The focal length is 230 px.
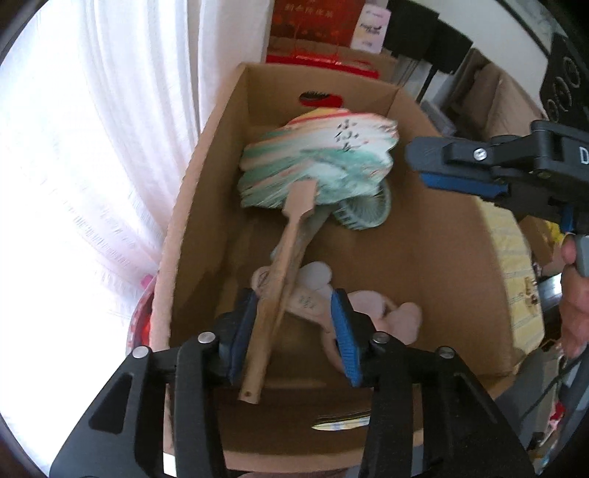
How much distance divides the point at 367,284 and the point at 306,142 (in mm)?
168

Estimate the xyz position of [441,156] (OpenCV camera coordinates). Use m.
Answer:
(0.073, -0.039, 0.087)

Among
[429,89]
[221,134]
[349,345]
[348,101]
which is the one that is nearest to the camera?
[349,345]

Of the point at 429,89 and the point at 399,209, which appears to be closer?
the point at 399,209

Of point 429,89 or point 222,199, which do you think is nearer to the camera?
point 222,199

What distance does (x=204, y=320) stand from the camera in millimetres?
139

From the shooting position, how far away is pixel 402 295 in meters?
0.215

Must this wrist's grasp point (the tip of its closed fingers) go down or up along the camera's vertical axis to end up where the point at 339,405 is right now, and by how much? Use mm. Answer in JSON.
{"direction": "down", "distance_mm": 114}

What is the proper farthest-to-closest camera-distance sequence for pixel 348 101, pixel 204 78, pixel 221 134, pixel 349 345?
pixel 348 101 → pixel 204 78 → pixel 221 134 → pixel 349 345

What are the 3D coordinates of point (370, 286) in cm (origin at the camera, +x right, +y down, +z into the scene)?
(7.9, 5.0, 21.6)

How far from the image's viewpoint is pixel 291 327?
189 millimetres

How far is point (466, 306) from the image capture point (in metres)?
0.149

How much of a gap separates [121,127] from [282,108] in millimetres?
221

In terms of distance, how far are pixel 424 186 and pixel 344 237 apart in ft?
0.369

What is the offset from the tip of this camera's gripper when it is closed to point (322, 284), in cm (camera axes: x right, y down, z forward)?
(2.7, 0.9, 6.9)

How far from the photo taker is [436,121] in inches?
30.83

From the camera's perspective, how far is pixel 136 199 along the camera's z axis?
0.793ft

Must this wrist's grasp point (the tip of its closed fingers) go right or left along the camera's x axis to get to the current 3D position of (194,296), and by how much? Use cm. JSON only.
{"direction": "left", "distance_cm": 5.8}

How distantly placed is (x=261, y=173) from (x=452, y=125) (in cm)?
99.1

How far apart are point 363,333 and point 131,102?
9.94 inches

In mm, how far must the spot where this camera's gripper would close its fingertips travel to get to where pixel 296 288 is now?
61

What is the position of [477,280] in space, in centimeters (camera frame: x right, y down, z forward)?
(15.7, 3.7, 14.1)

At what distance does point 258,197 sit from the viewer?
0.224 metres

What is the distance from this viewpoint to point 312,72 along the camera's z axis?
0.792 ft

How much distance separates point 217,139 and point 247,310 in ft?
0.428

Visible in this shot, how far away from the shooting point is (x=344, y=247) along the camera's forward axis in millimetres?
233

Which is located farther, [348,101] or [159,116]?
[348,101]
